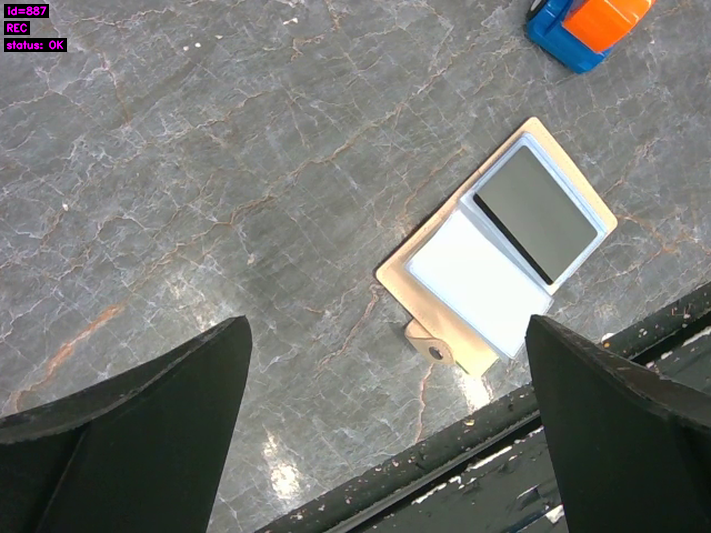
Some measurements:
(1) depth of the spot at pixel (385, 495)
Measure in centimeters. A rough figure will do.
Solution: 33 centimetres
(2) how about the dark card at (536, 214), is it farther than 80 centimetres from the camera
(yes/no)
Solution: No
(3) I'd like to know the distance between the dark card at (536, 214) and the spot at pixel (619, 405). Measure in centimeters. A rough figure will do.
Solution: 26 centimetres
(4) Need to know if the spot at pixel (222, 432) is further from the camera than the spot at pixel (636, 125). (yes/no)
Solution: No
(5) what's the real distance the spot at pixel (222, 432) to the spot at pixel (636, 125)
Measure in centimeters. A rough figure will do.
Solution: 36 centimetres
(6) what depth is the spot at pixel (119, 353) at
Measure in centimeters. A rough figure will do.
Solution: 29 centimetres
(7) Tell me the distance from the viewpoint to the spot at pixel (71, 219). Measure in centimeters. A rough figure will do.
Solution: 29 centimetres
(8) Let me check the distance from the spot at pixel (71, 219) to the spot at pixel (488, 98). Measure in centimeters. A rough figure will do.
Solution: 27 centimetres
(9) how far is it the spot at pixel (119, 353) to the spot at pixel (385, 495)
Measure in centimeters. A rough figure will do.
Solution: 20 centimetres
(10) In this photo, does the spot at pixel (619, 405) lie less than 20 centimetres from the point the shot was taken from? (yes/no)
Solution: Yes
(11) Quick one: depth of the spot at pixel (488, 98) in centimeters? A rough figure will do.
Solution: 33 centimetres
